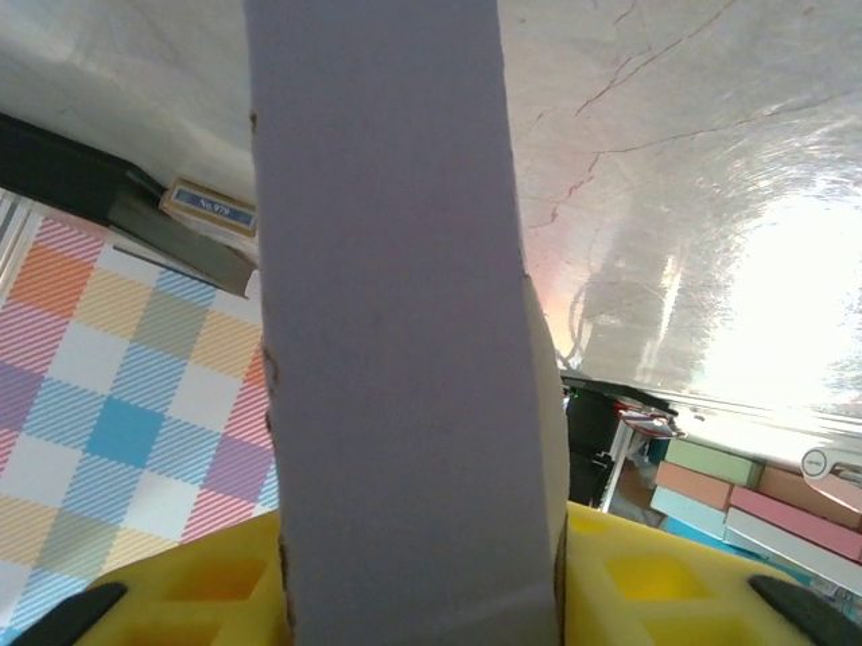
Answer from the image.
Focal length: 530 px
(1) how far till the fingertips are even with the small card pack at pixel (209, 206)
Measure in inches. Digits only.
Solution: 9.8
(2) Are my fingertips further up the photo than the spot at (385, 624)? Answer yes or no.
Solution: Yes.
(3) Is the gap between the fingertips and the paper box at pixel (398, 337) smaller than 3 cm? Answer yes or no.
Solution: No.
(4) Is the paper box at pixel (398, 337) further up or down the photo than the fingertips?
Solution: Up.
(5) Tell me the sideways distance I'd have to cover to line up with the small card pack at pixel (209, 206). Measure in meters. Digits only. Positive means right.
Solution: -0.133
